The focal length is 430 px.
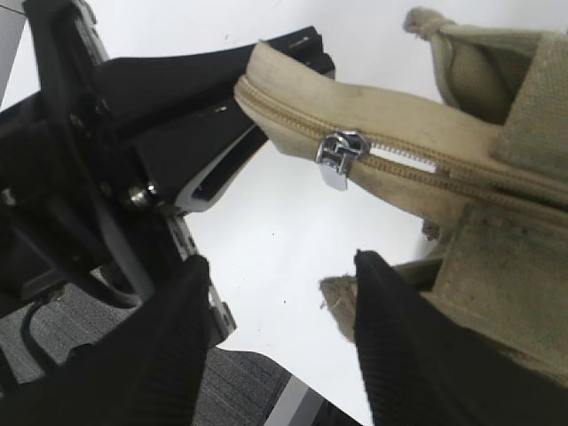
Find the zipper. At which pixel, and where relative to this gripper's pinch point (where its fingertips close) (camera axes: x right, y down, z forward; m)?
[390, 161], offset (0.032, -0.036, 0.005)

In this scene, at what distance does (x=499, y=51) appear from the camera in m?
0.131

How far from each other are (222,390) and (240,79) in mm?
1517

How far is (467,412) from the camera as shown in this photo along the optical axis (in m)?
0.056

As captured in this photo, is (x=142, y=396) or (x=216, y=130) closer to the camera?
(x=142, y=396)

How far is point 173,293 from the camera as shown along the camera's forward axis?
95 mm

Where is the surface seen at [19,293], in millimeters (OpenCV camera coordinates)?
(-93, 34, 153)

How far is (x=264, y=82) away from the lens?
0.407 ft

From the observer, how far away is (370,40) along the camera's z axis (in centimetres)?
34.8

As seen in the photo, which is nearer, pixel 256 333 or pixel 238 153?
pixel 238 153

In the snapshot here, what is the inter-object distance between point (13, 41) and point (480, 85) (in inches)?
24.12

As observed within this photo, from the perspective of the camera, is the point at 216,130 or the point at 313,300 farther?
the point at 313,300

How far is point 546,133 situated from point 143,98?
0.113 m

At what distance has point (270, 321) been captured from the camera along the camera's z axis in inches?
16.02

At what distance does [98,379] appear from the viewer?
0.219 feet

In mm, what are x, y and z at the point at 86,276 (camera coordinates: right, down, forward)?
(-65, 26, 143)

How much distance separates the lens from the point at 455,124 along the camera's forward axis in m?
0.122

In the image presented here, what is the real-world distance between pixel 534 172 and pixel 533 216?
1.2cm
